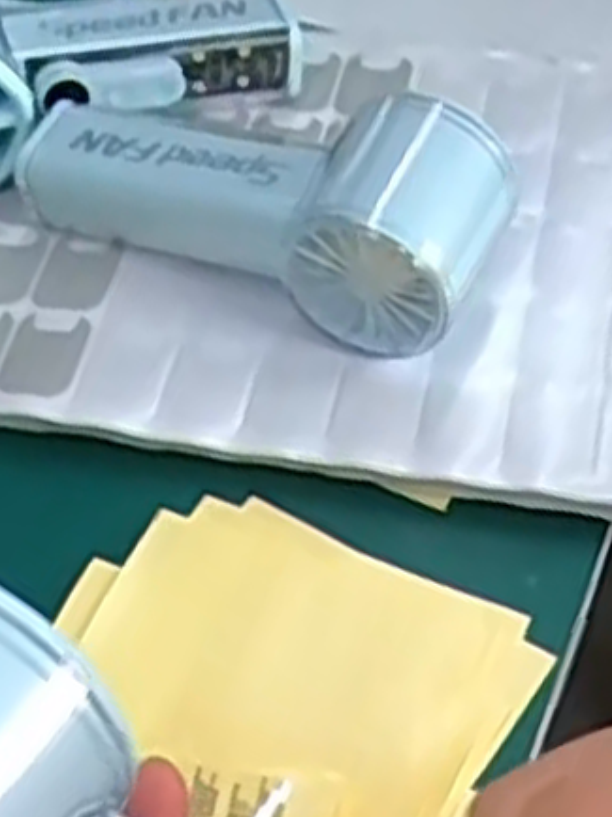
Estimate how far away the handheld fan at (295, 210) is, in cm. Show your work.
Opposite edges: (55, 106), (476, 277)
Actual span ≈ 14.3 cm
Span in pixels = √((476 − 55)² + (277 − 106)²) = 454 px
Focal length ≈ 1380 px
Depth = focal length × actual span / span in pixels = 1380 × 14.3 / 454 = 43.5 cm
